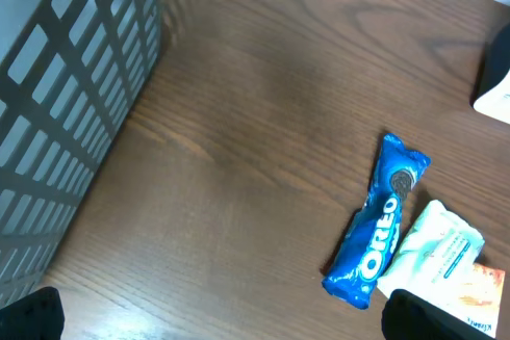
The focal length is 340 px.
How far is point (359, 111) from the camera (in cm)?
40.8
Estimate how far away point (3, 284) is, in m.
0.255
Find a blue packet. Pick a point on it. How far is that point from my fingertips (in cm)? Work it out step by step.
Where the fingertips would meet: at (217, 307), depth ≈ 9.5 cm
Blue packet: at (367, 249), depth ≈ 34.2 cm
Forward = object depth - fingertip depth = 34.2 - 9.5 = 24.7 cm
Right of the fingertips ≈ 15.0 cm
Down from the fingertips ≈ 2.8 cm
Total distance = √(forward² + right² + down²) = √(24.7² + 15.0² + 2.8²) = 29.0 cm
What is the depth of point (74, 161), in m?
0.282
